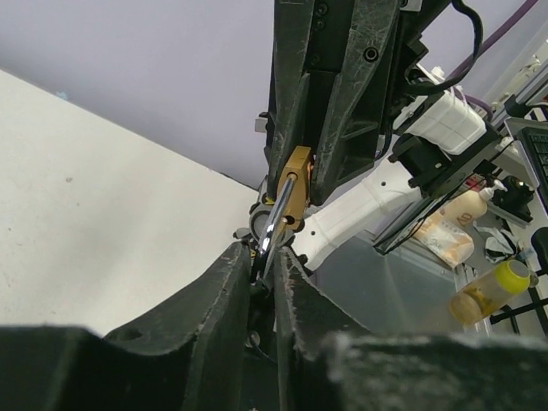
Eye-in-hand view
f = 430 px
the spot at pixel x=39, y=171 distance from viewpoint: 69.9 centimeters
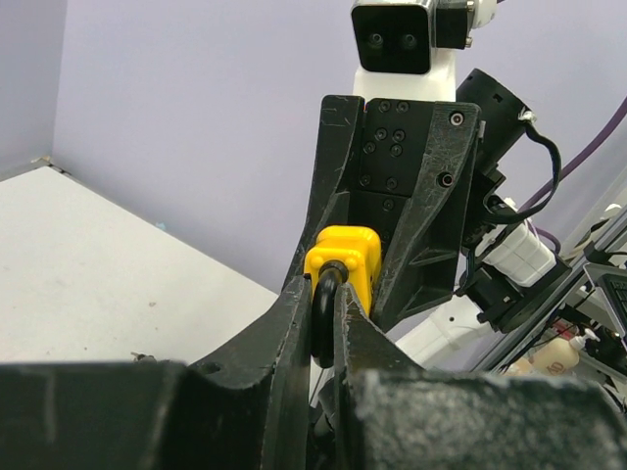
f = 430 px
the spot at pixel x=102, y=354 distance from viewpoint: 63.7 centimeters
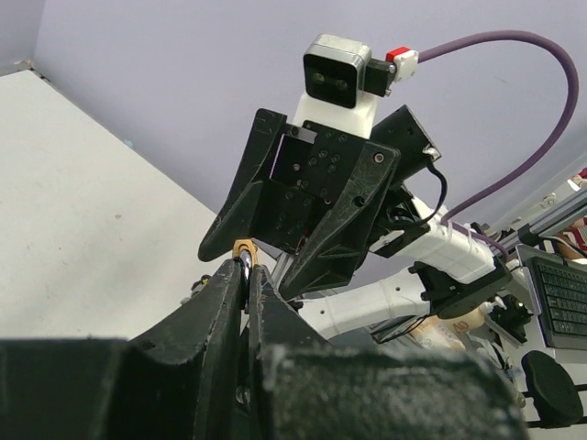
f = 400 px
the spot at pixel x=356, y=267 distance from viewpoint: 29.7 centimeters
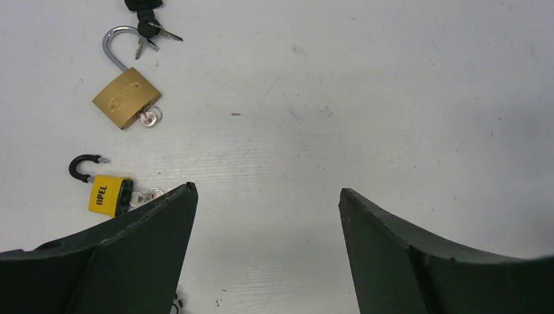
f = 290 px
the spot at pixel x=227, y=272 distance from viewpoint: 36.2 centimeters
